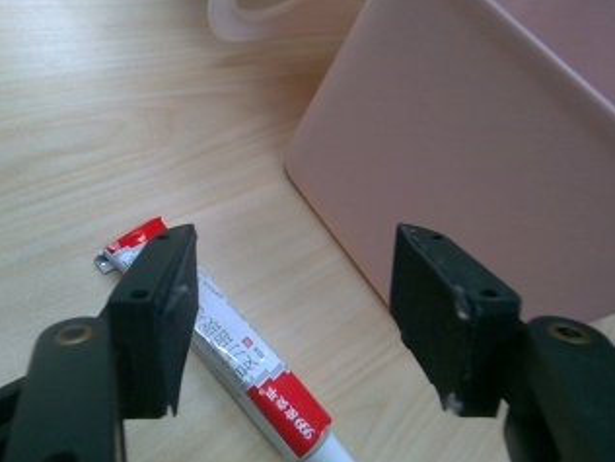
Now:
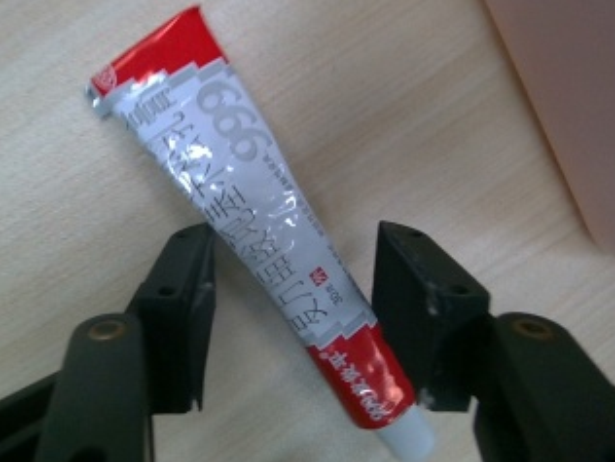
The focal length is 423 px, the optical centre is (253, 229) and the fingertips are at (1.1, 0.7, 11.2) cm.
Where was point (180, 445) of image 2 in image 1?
out of view
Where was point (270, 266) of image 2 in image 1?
[217, 336]
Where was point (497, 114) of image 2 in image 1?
[346, 276]
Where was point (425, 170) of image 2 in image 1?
[312, 302]
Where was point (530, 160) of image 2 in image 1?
[371, 302]
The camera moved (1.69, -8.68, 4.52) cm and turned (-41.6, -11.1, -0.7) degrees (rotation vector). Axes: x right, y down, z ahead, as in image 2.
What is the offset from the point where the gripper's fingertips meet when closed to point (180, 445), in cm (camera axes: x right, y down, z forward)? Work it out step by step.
In image 1: out of view, so can't triangulate
Estimated depth ≈ 12.1 cm
Right of the camera = (x - centre x) · depth / focal length = (180 - 253) · 12.1 / 423 = -2.1 cm
Down from the camera = (y - centre y) · depth / focal length = (445 - 229) · 12.1 / 423 = 6.2 cm
Offset = (right, down, depth) - fingertips = (-2.1, 6.2, 12.1) - (1.1, 0.7, 11.2) = (-3.2, 5.5, 0.9) cm
Would the fingertips close on that exact spot? no
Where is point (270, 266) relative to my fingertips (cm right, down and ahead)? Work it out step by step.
In image 1: (217, 336)
Lens distortion: small
Corrected for the turn = (217, 336) rotated by (41.6, 11.1, 0.7) degrees = (304, 8)
Parallax in y = 8 - 266 = -258 px
Pixels from centre = 8 - 229 = -221 px
Depth = (focal length · move down - pixels from centre · move ahead) / parallax = (423 · (-8.68) - (-221) · 4.52) / (-258) = (-3671.64 - (-998.92)) / (-258) = -2672.72 / (-258) = 10.4 cm
Right of the camera = (x - centre x) · depth / focal length = (270 - 253) · 10.4 / 423 = 0.4 cm
Down from the camera = (y - centre y) · depth / focal length = (266 - 229) · 10.4 / 423 = 0.9 cm
Offset = (right, down, depth) - fingertips = (0.4, 0.9, 10.4) - (1.1, 0.7, 11.2) = (-0.7, 0.2, -0.8) cm
Would the fingertips close on that exact spot? yes
